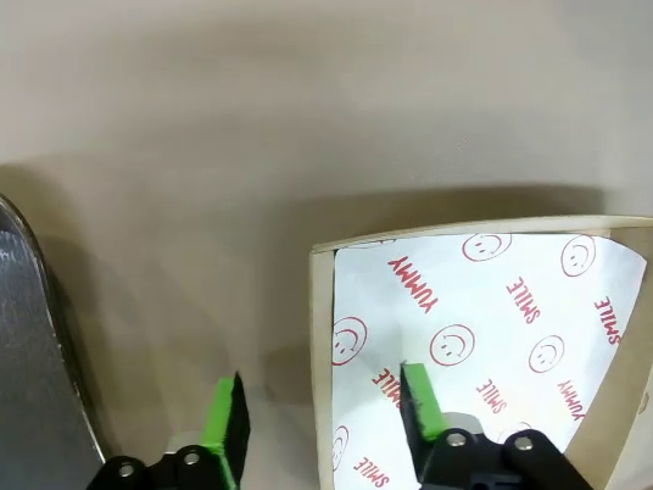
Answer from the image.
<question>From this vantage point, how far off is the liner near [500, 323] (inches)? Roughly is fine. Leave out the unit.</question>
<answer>6</answer>
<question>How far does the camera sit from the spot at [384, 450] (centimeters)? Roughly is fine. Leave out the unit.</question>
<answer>17</answer>
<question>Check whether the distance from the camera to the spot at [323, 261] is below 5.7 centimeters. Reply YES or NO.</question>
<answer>NO</answer>
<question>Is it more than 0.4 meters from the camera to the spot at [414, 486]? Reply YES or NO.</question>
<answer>NO</answer>
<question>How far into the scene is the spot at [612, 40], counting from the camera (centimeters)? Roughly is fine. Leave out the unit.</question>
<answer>13</answer>
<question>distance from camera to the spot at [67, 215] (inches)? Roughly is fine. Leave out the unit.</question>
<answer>5</answer>
